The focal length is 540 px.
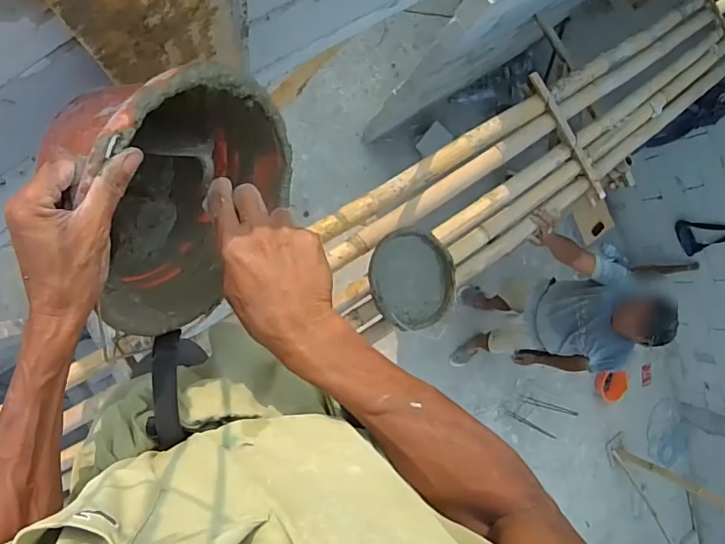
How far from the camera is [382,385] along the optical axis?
1.329 ft

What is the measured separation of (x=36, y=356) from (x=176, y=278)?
8.27 inches

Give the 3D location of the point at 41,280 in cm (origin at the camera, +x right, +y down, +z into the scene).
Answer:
(-20.8, 0.6, 30.6)

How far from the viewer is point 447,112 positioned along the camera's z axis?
3.13 meters

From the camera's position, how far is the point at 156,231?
1.733 ft

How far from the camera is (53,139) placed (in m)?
0.38

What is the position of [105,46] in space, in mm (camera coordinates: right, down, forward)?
(-224, -211, 418)

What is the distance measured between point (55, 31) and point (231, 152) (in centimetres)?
21.6

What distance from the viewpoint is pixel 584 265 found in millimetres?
1805

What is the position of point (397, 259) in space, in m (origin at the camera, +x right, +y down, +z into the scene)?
(0.087, -0.031, 1.336)

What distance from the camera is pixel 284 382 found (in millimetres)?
506

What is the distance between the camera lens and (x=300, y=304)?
0.40 metres

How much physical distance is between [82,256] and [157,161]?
0.813 ft

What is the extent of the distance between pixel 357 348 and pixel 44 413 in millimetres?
238

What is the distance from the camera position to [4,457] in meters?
0.30

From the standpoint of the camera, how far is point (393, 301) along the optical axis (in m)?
1.34
